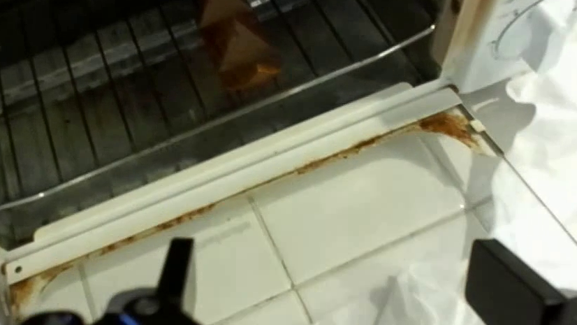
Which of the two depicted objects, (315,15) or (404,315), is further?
(315,15)

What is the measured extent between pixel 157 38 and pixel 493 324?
0.236 metres

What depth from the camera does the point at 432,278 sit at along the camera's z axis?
26.7cm

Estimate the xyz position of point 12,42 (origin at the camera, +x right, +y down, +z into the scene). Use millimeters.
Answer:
(-170, -74, 308)

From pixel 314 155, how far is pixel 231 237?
0.231 ft

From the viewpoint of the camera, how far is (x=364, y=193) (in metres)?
0.316

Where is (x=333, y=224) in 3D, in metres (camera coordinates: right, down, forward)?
(0.026, 0.037, 0.308)

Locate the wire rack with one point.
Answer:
[74,89]

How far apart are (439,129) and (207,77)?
13.4 cm

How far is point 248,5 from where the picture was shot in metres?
0.296

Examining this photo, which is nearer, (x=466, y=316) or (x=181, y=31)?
(x=466, y=316)

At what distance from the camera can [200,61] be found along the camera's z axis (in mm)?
289

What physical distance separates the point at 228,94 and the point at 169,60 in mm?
45

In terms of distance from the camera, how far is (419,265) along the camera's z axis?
10.81 inches

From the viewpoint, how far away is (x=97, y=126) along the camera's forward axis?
0.892 feet

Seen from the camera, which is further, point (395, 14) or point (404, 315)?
point (395, 14)

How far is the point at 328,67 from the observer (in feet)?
0.918

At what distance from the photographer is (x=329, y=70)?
0.916 ft
